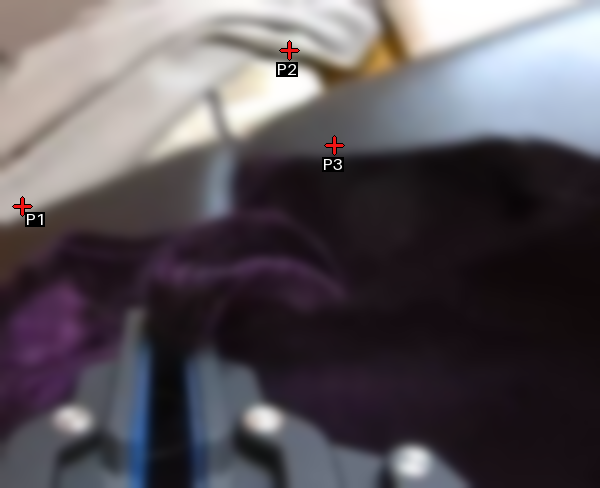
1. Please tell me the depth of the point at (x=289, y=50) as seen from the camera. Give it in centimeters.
56.3 centimeters
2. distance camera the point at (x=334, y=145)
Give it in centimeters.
29.6 centimeters
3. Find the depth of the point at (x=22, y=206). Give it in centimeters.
57.8 centimeters
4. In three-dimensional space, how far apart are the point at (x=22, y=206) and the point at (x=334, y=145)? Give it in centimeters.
48.2 centimeters
